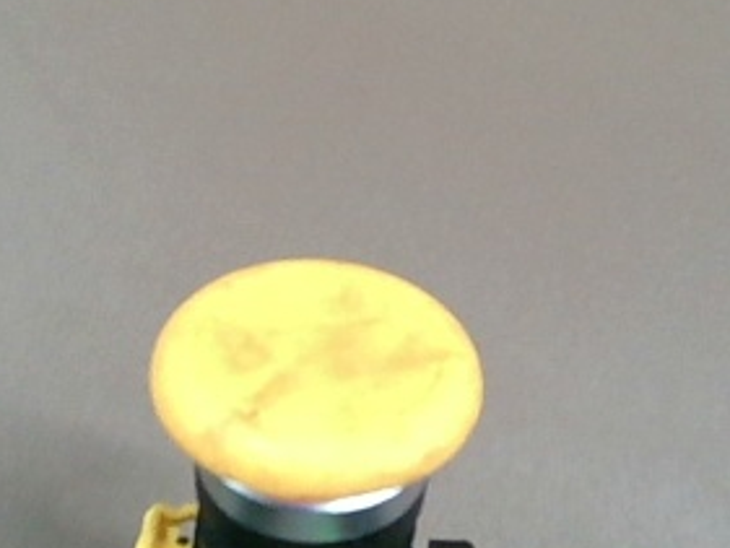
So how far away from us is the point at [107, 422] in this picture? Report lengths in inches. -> 9.5 in
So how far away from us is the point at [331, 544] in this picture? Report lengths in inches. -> 4.5 in
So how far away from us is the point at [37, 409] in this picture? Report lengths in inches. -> 9.4 in
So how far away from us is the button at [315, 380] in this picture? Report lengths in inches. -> 4.2 in
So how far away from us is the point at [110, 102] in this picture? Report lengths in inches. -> 10.6 in
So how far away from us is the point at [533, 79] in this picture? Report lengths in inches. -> 11.3 in
